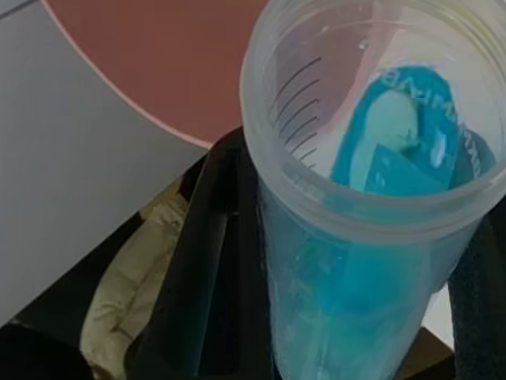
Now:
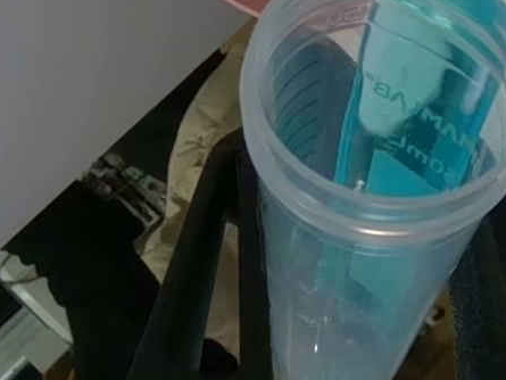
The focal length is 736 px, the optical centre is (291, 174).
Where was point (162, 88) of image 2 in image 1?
[81, 247]
